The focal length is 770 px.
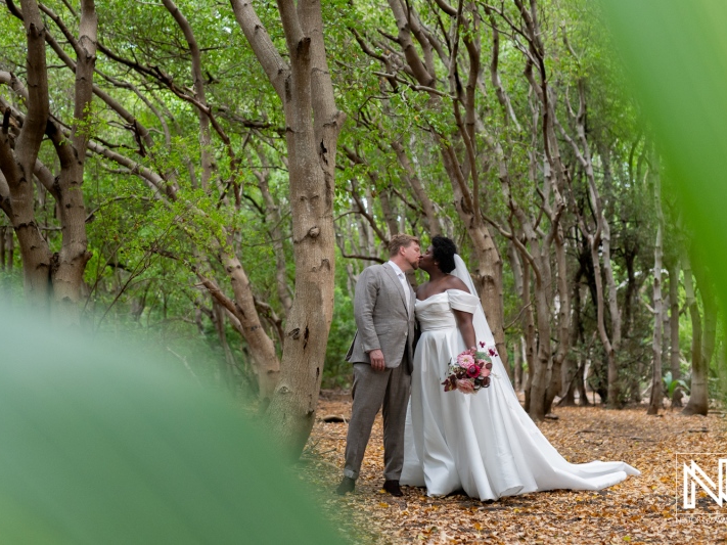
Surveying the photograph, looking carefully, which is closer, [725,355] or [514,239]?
[725,355]

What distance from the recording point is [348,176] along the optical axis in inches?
370

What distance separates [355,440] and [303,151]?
2251mm

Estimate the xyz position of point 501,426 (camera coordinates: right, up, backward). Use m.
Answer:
(1.09, -1.22, -6.11)

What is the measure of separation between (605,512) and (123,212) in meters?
7.34

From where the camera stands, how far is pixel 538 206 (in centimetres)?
1234

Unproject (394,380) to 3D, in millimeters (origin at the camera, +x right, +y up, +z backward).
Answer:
(237, -839, -5947)

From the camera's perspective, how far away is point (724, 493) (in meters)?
6.18

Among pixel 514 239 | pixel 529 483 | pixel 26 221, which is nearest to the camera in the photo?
pixel 529 483

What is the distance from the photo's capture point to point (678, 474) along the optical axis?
726 centimetres

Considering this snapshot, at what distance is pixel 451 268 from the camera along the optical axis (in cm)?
645

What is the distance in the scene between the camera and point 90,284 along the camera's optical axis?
609 inches

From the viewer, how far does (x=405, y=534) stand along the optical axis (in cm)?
473

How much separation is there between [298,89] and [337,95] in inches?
105

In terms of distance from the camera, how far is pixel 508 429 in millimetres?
6129

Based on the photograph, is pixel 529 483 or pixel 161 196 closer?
pixel 529 483

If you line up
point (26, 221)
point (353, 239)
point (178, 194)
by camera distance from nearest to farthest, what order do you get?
point (26, 221)
point (178, 194)
point (353, 239)

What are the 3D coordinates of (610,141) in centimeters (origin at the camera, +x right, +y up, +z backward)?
(497, 263, -1551)

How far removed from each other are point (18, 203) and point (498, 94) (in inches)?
283

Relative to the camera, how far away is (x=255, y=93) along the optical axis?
11159mm

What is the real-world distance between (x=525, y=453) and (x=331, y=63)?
5171 mm

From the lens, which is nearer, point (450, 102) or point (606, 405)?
point (450, 102)

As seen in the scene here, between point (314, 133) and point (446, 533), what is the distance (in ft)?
10.6
